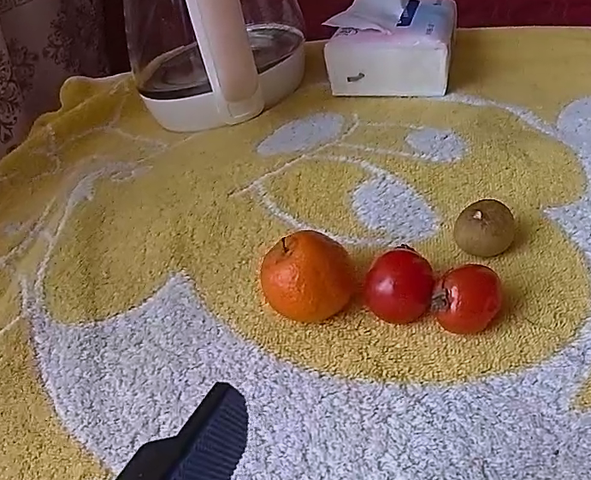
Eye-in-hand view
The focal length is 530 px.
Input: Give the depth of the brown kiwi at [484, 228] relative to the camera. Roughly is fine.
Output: The depth is 22 centimetres.
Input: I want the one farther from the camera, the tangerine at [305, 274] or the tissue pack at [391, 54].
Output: It would be the tissue pack.
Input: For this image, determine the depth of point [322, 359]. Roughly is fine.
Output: The depth is 20 centimetres.
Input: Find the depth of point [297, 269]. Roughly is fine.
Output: Looks like 21 centimetres.
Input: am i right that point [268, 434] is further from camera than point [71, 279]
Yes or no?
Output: no
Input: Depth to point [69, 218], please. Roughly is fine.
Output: 32 centimetres from the camera.
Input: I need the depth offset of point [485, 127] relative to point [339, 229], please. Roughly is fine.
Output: Around 4 centimetres deeper.
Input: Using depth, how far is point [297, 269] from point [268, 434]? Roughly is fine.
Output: The distance is about 6 centimetres.
